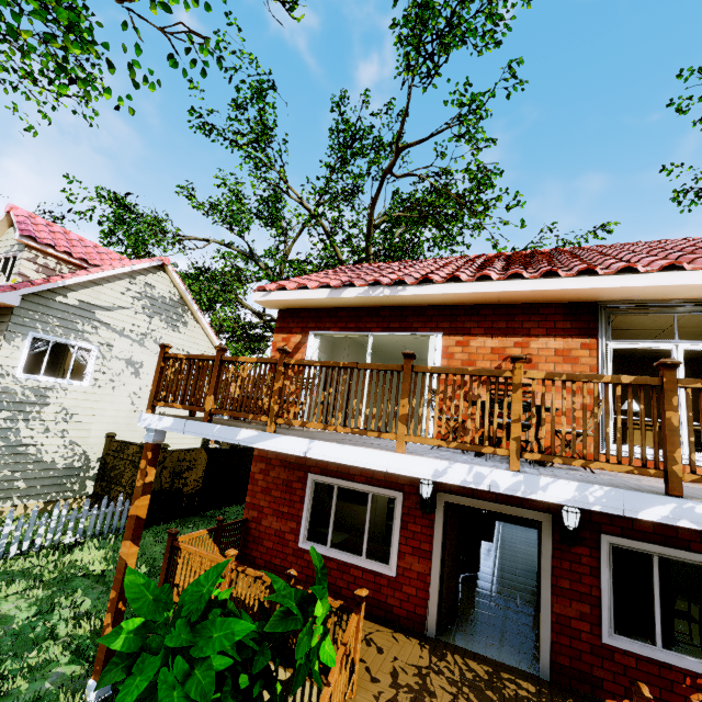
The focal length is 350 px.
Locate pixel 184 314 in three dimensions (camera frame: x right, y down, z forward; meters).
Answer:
(-7.38, -1.63, 15.59)

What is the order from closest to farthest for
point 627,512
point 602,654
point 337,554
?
point 627,512
point 602,654
point 337,554

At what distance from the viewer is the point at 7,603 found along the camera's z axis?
645 cm

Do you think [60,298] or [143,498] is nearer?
[143,498]

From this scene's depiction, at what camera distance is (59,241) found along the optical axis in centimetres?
1175

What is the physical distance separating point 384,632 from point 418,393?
820 centimetres

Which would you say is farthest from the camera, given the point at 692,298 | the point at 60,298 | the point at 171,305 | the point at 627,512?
the point at 171,305

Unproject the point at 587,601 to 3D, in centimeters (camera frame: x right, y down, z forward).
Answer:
(341, 361, 506)

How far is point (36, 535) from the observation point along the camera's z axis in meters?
8.52

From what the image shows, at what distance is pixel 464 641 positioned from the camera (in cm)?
572

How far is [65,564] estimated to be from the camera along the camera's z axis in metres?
8.19

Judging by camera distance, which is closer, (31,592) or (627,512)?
(627,512)

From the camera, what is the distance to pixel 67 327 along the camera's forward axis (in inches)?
454

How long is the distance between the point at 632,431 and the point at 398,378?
83.1 inches

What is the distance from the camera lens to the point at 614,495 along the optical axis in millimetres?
2865

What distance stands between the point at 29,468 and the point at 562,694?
46.1 feet

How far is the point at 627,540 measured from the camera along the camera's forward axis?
5.01 meters

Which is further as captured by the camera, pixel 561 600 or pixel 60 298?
pixel 60 298

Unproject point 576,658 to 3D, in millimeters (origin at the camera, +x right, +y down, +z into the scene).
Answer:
(3191, 4355, 4969)

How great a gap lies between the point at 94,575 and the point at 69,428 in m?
5.78

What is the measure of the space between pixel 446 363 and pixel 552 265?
2432 millimetres

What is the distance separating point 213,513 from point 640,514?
13391 millimetres

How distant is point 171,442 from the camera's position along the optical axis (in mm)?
15195
